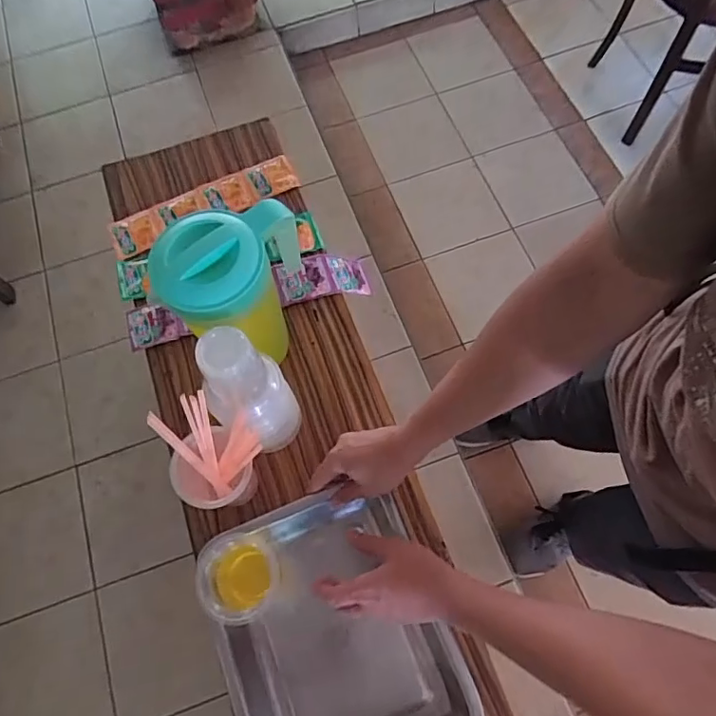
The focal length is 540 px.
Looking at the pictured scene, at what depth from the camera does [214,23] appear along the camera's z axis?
5.804ft

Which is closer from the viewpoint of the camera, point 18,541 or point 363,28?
point 18,541

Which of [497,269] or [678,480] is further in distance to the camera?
[497,269]

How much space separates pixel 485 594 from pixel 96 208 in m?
1.631

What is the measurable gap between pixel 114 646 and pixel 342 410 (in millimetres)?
876

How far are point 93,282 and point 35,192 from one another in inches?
18.33

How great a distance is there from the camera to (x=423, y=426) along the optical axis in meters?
0.559

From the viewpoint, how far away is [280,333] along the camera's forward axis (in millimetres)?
1047

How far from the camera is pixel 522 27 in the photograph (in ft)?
6.554

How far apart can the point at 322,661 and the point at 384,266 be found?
1.130 m

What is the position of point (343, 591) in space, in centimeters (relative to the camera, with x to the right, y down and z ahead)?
(-1.5, 24.4, 56.6)

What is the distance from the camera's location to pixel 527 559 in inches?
49.74

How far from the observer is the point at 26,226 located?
1708mm

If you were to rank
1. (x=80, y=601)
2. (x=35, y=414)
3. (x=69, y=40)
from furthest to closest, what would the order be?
(x=69, y=40), (x=35, y=414), (x=80, y=601)

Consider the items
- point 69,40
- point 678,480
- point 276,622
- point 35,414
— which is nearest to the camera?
point 678,480

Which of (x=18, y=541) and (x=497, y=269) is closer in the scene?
(x=18, y=541)

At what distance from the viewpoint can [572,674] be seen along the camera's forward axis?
390 mm

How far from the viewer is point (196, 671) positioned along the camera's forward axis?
117.8 cm

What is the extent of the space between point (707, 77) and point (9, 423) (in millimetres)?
1526

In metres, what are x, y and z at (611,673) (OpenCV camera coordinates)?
(0.177, 0.221, 0.378)

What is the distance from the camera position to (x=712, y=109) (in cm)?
30.0

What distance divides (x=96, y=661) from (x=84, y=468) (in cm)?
42.4

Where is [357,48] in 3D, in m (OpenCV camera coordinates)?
(-0.002, -1.112, 1.947)
